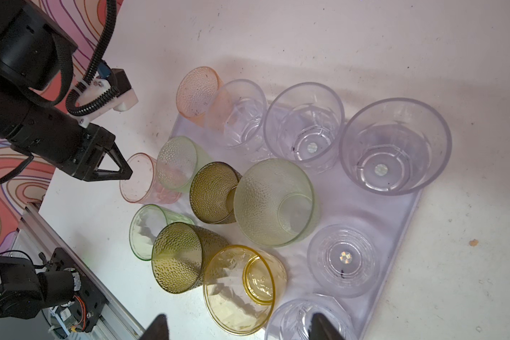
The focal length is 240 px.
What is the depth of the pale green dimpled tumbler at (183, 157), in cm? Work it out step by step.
Actual span ≈ 7.4 cm
Opposite edges: (162, 185), (195, 143)
Apparent span = sqrt((195 - 162)^2 + (185 - 143)^2) = 53 px
Distance from the camera = focal length * actual span / apparent span = 240 * 7.4 / 53 = 33.5 cm
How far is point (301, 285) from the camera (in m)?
0.30
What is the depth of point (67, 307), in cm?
48.1
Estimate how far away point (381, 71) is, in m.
0.31
